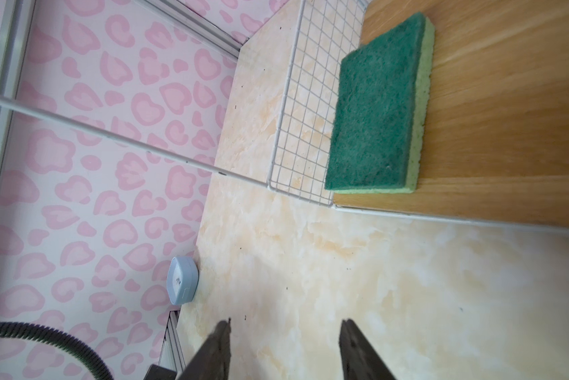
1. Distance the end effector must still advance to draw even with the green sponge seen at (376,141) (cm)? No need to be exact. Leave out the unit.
10
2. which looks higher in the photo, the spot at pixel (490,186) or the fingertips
the spot at pixel (490,186)
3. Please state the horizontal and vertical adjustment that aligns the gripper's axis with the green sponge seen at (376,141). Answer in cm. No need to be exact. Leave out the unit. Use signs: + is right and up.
[+7, +5]
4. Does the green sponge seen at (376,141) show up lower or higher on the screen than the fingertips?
higher
